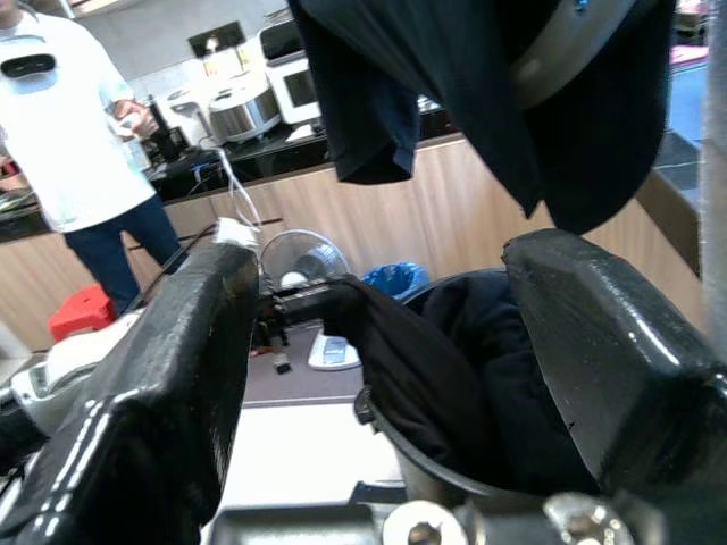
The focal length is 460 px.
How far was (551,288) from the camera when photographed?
3.13 inches

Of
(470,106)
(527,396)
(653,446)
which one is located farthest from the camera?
(527,396)

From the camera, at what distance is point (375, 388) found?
15.70 inches

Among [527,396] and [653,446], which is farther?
[527,396]

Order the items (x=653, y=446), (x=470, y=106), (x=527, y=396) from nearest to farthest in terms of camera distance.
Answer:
(x=653, y=446) < (x=470, y=106) < (x=527, y=396)

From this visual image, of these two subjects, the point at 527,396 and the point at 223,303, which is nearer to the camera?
the point at 223,303

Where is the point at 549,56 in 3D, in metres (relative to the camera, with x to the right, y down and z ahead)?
(0.113, -0.128, 0.276)

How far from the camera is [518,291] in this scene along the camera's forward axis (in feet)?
0.316

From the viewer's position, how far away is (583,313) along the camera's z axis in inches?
2.76

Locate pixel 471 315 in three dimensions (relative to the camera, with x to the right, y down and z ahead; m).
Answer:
(0.106, 0.047, 0.440)

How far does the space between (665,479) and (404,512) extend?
36 millimetres

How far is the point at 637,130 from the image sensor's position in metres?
0.285

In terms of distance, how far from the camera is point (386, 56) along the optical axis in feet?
1.169

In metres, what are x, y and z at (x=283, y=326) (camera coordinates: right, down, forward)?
(-0.066, 0.050, 0.383)

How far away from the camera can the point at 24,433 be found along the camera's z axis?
0.340 meters

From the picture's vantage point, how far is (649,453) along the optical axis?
63 millimetres

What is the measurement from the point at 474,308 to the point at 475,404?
95mm

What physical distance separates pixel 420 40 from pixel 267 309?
0.230 meters

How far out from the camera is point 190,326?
64 millimetres

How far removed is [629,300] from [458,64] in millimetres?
226

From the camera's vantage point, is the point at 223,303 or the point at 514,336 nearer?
the point at 223,303

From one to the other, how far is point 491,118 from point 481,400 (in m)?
0.239

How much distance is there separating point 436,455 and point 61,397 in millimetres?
292
